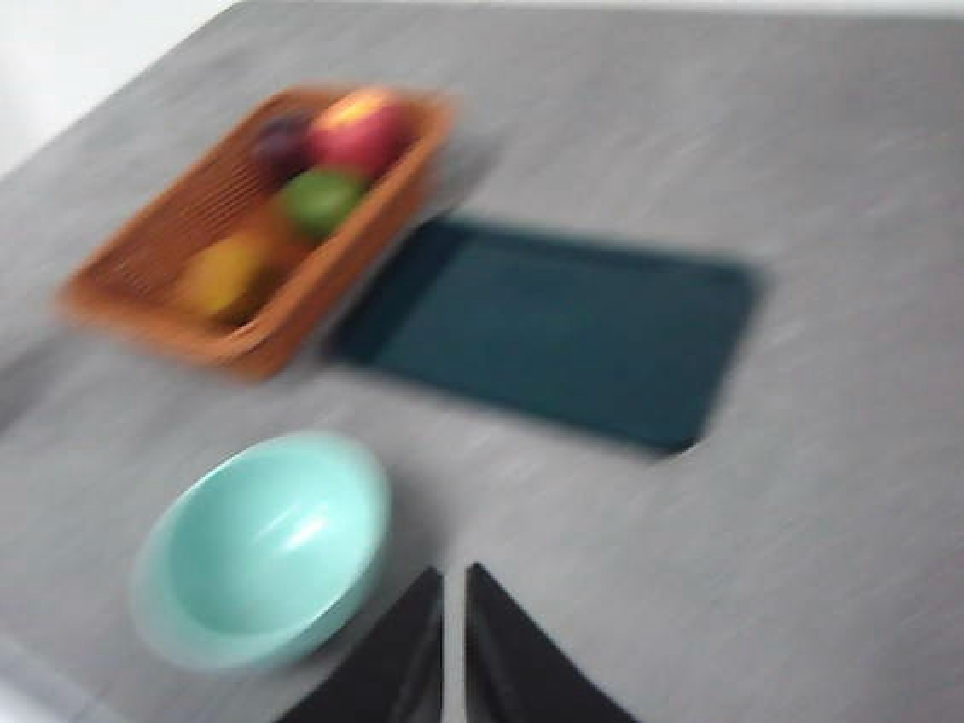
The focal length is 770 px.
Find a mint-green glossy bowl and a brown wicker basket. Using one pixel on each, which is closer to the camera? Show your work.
Mint-green glossy bowl: pixel (260, 561), depth ≈ 44.5 cm
Brown wicker basket: pixel (120, 290), depth ≈ 59.6 cm
Depths: 44.5 < 59.6
Closer: mint-green glossy bowl
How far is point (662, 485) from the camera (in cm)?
43.2
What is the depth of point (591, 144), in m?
0.66
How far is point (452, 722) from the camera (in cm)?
37.1
